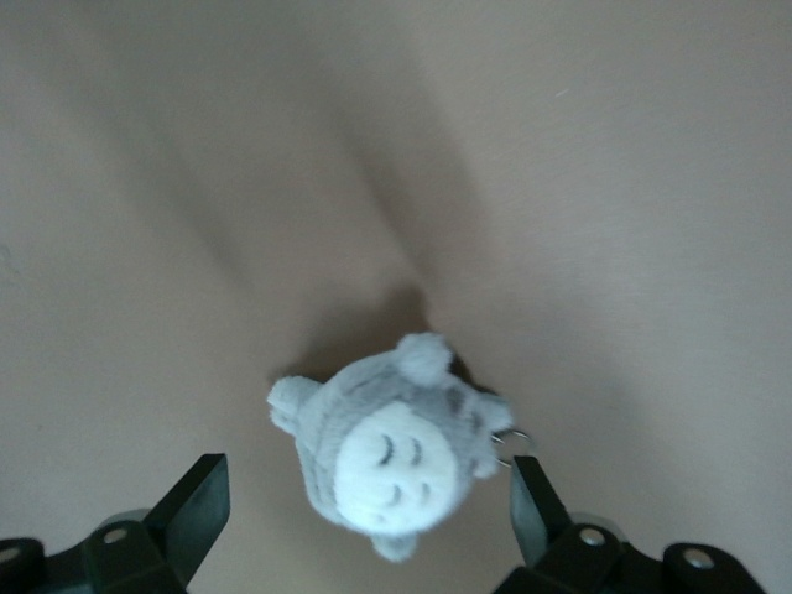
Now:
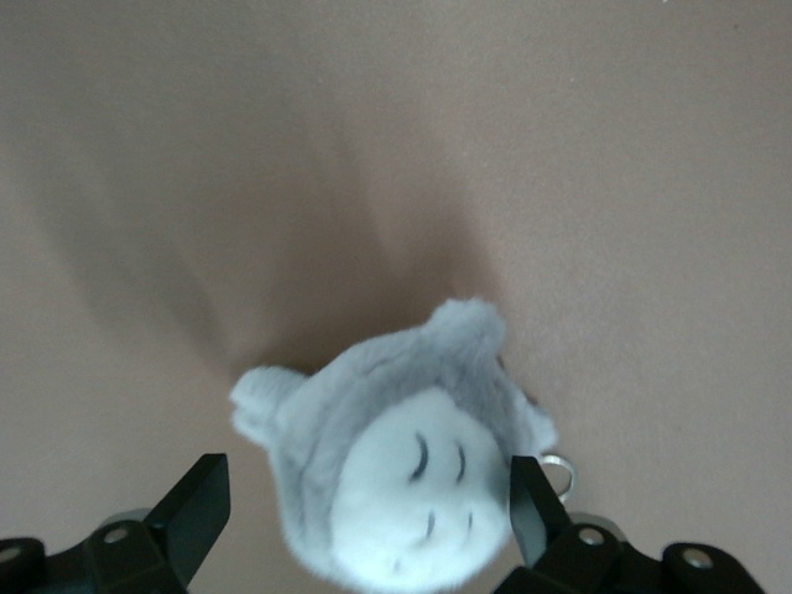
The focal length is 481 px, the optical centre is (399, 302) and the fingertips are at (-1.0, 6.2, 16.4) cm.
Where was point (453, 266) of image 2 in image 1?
[422, 299]
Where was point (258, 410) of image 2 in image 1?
[286, 410]
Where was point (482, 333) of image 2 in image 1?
[431, 360]
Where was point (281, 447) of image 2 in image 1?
[301, 438]
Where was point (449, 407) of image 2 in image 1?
[407, 415]
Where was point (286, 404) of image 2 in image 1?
[304, 408]
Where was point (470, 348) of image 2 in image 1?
[423, 371]
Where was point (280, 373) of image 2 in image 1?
[301, 381]
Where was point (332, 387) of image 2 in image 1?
[328, 402]
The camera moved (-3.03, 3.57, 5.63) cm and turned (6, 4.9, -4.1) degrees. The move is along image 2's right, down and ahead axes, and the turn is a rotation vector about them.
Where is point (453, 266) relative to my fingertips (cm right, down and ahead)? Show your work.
Match in image 1: (422, 299)
Lens distortion: small
With the camera's turn undone = (422, 299) rotated by (-6, -4.9, 4.1) degrees = (379, 350)
Disparity in y = 350 − 266 = 84 px
Pixels from centre = 350 − 302 = 48 px
Depth = (focal length × move down − pixels from centre × move ahead) ÷ disparity = (481 × 3.57 − 48 × 5.63) ÷ 84 = (1717.17 − 270.24) ÷ 84 = 1446.93 ÷ 84 = 17.2 cm
Right of the camera = (x − centre x) × depth ÷ focal length = (453 − 399) × 17.2 ÷ 481 = 1.9 cm
Down from the camera = (y − centre y) × depth ÷ focal length = (266 − 302) × 17.2 ÷ 481 = -1.3 cm
Offset = (right, down, depth) − fingertips = (1.9, -1.3, 17.2) − (-1.0, 6.2, 16.4) = (2.9, -7.5, 0.8) cm
Would closing now pinch that exact spot? no
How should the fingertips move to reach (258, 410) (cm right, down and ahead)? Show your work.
Match in image 1: (286, 410)
Lens distortion: small
With the camera's turn undone = (286, 410) rotated by (-6, -4.9, 4.1) degrees = (228, 457)
Disparity in y = 457 − 410 = 47 px
Pixels from centre = 457 − 302 = 155 px
Depth = (focal length × move down − pixels from centre × move ahead) ÷ disparity = (481 × 3.57 − 155 × 5.63) ÷ 47 = (1717.17 − 872.65) ÷ 47 = 844.52 ÷ 47 = 18.0 cm
Right of the camera = (x − centre x) × depth ÷ focal length = (258 − 399) × 18.0 ÷ 481 = -5.3 cm
Down from the camera = (y − centre y) × depth ÷ focal length = (410 − 302) × 18.0 ÷ 481 = 4.0 cm
Offset = (right, down, depth) − fingertips = (-5.3, 4.0, 18.0) − (-1.0, 6.2, 16.4) = (-4.3, -2.2, 1.6) cm
Would closing now pinch that exact spot? no
